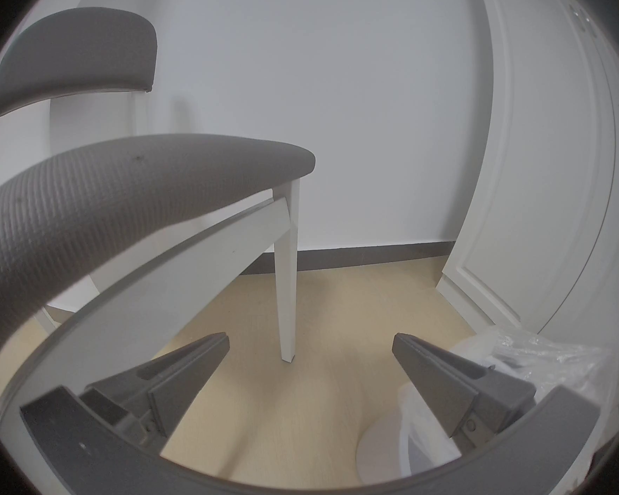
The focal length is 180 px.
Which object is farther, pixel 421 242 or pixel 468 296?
pixel 421 242

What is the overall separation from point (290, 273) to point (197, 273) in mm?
164

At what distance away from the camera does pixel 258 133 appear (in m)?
0.438

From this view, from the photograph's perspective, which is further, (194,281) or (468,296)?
(468,296)

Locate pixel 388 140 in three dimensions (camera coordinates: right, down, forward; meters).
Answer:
(0.259, -0.351, 0.514)

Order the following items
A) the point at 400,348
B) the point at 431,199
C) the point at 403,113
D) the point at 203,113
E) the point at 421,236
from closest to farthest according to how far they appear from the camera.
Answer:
the point at 400,348 < the point at 203,113 < the point at 403,113 < the point at 431,199 < the point at 421,236

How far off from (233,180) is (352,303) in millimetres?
572

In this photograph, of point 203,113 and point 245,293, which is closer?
point 203,113

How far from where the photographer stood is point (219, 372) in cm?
34.6

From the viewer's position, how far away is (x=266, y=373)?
1.192 feet

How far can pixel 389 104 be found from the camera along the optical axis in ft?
1.467

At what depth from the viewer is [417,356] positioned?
0.210 feet

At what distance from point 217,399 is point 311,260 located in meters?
0.528

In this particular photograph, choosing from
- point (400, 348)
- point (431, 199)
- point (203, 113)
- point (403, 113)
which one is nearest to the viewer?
point (400, 348)

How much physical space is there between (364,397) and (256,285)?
18.61 inches

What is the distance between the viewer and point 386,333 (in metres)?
0.476

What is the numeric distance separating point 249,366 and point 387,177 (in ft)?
2.321

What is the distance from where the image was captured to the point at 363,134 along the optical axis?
49.4 cm

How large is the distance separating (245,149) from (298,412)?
443 millimetres

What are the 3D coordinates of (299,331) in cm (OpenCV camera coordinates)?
(-2.7, 23.2, 47.6)

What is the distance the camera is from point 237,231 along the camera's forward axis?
13.2 centimetres

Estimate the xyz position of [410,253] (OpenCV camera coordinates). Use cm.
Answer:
(47.9, 2.8, 79.8)

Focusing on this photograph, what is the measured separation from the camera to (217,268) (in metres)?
0.115
